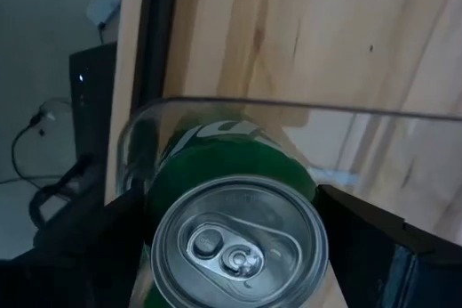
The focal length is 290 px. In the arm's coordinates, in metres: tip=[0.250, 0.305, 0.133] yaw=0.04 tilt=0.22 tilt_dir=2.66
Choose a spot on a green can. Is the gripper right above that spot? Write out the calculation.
Green can: pixel (236, 238)
Spot straight below the gripper: (225, 200)
Error right in the image: about 0.006 m
Error up in the image: about 0.000 m
Image right, in the arm's axes = (cos(yaw), sin(yaw)) = (cos(0.04), sin(0.04)) = (0.999, 0.040)
Image up, in the arm's axes = (-sin(yaw), cos(yaw)) = (-0.040, 0.999)
Move = error right * image right + error up * image up = 0.006 * (0.999, 0.040) + 0.000 * (-0.040, 0.999) = (0.006, 0.000) m
New position = tip + move = (0.250, 0.305) + (0.006, 0.000) = (0.256, 0.305) m
Length of the move = sqrt(0.006^2 + 0.000^2) = 0.006 m
Lined up (within 0.02 m)? 0.006 < 0.02, so yes
